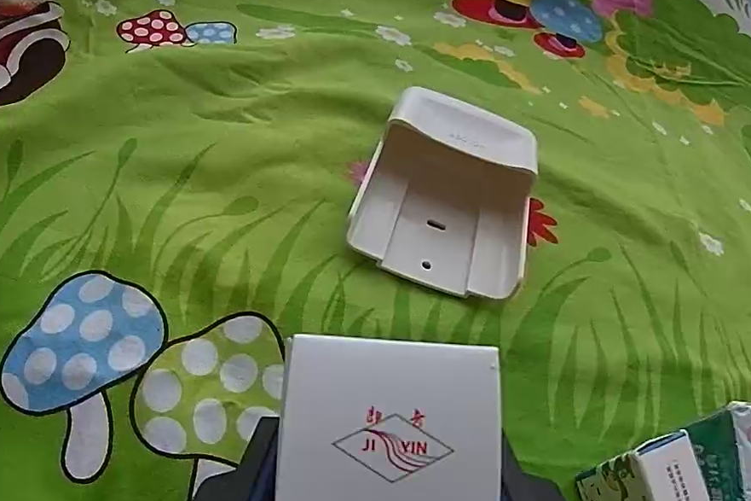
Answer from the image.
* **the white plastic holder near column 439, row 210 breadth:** 6 centimetres
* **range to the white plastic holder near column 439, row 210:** 20 centimetres
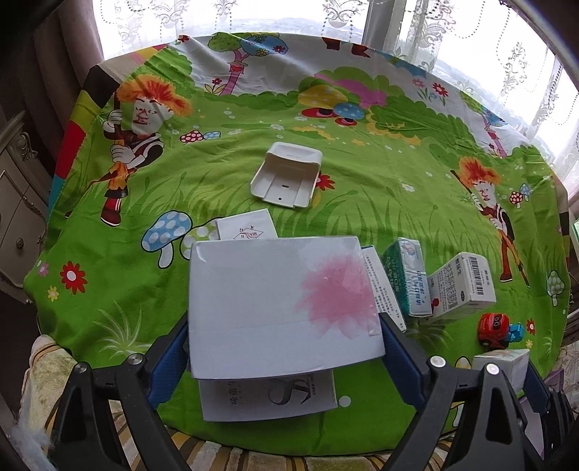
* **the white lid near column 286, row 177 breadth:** 6 centimetres
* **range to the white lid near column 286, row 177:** 24 centimetres
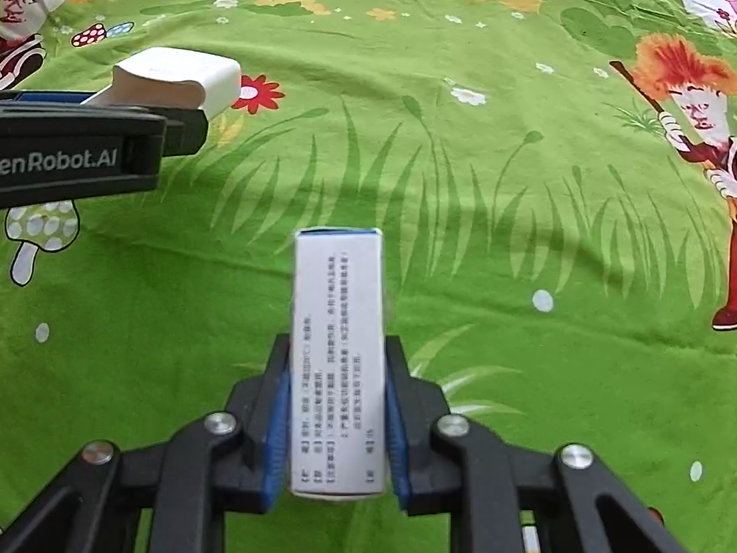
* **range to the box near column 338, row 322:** 10 centimetres
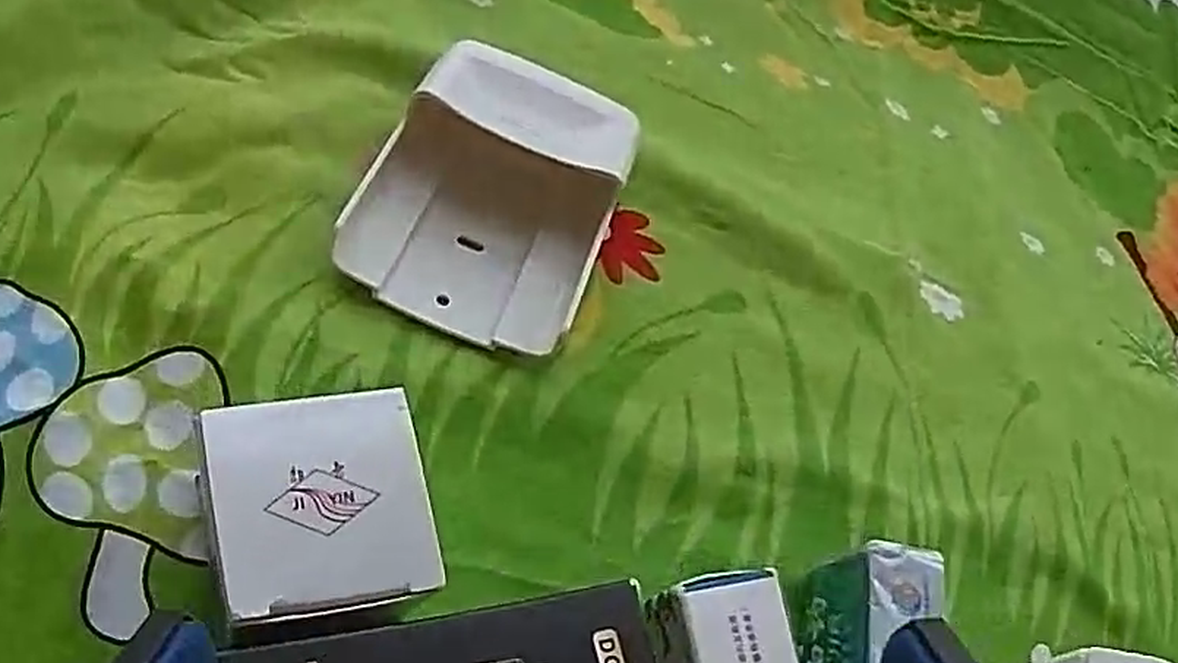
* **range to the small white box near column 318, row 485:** 16 centimetres
